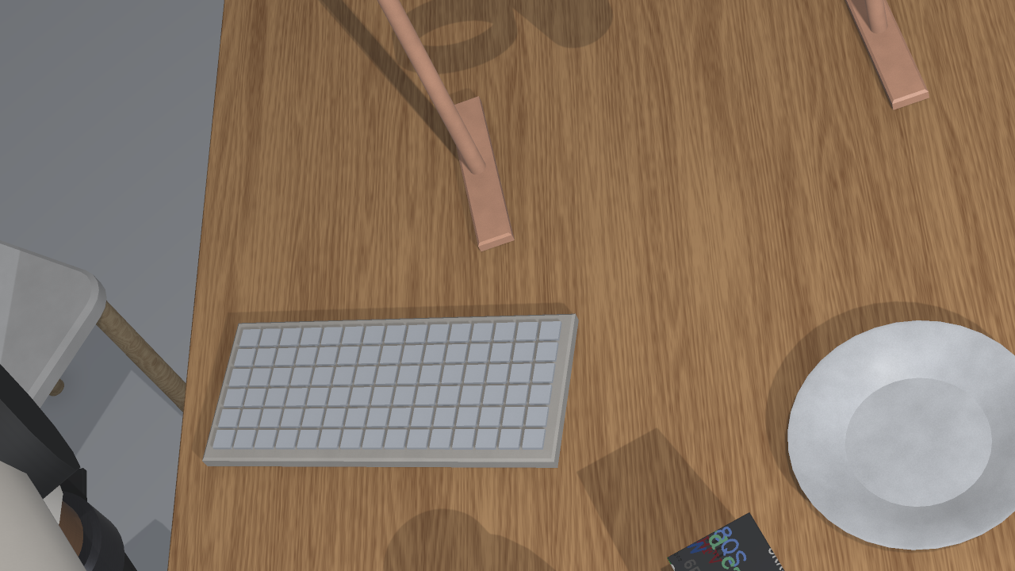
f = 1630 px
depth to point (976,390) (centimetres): 116
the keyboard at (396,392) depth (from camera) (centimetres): 130
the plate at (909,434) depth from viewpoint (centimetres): 116
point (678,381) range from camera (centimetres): 125
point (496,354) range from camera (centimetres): 129
